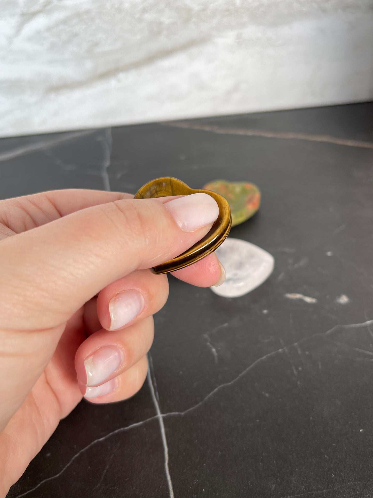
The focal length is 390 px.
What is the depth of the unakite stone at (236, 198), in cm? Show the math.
Opposite edges: (212, 181), (243, 222)
Physical size ≈ 3.1 cm
Size in the image = √((243 - 212)² + (222 - 181)²) = 51 px
Depth = focal length × physical size / size in the image = 390 × 3.1 / 51 = 23.7 cm
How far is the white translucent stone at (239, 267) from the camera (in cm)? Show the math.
Opposite edges: (217, 257), (273, 257)
Physical size ≈ 2.8 cm
Size in the image = 273 - 217 = 56 px
Depth = focal length × physical size / size in the image = 390 × 2.8 / 56 = 19.5 cm
